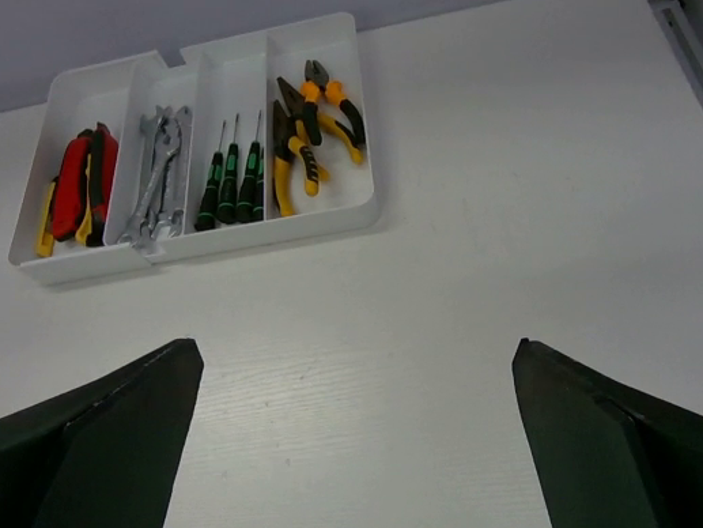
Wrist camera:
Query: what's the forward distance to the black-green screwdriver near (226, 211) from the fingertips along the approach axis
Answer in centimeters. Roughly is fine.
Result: 31 cm in the pointing direction.
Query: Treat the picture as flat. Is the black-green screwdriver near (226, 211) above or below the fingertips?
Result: The black-green screwdriver near (226, 211) appears above the fingertips in the picture.
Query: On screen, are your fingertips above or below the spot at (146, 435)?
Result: The fingertips appear above the spot at (146, 435) in the image.
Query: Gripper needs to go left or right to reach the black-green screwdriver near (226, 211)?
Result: Left, as far as I can tell.
